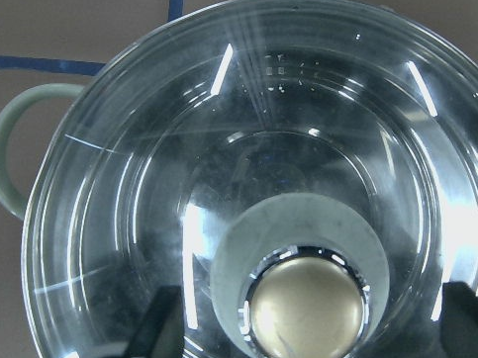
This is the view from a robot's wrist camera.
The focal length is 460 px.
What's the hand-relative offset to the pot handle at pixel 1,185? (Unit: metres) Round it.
Left by 0.14 metres, up by 0.03 metres, forward by 0.06 metres.

